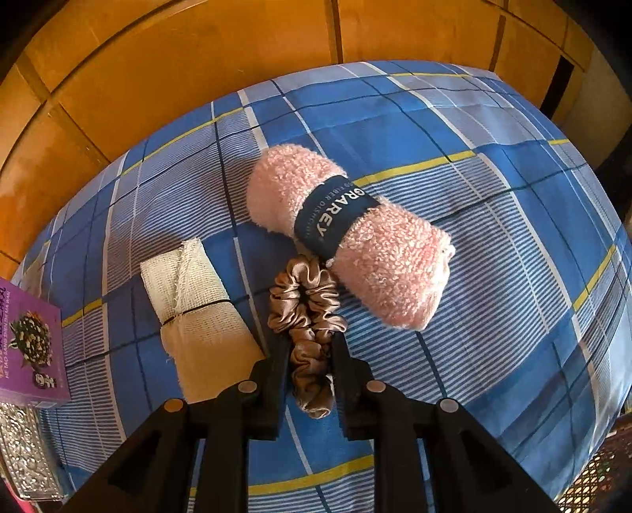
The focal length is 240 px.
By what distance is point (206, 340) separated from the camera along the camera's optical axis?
112mm

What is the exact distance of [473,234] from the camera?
5.23 inches

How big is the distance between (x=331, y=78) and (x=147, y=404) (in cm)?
36.0

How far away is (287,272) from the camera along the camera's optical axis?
119 mm

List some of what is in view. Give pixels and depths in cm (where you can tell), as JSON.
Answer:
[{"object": "purple box", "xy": [32, 347]}, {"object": "rolled pink towel", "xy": [356, 237], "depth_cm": 10.2}, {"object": "brown satin scrunchie", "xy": [306, 316], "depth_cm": 11.5}, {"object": "folded cream cloth", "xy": [198, 312], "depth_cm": 11.8}, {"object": "sheet", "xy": [494, 237], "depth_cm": 13.0}]

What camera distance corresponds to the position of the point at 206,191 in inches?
6.79

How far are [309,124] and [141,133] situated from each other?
267mm

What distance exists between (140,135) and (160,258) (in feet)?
0.93

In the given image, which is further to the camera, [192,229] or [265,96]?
[265,96]

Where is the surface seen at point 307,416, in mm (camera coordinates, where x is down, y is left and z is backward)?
(72, 2, -110)

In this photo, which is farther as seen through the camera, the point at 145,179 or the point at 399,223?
the point at 145,179

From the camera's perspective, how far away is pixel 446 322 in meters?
0.12

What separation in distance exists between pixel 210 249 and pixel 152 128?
0.27 metres

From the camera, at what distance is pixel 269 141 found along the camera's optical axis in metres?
0.18

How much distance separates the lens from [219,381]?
0.11 m

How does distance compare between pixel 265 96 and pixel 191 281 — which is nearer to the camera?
pixel 191 281

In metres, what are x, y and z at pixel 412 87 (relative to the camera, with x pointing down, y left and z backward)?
(-0.216, -0.117, -0.200)

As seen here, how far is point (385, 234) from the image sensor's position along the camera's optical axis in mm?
98
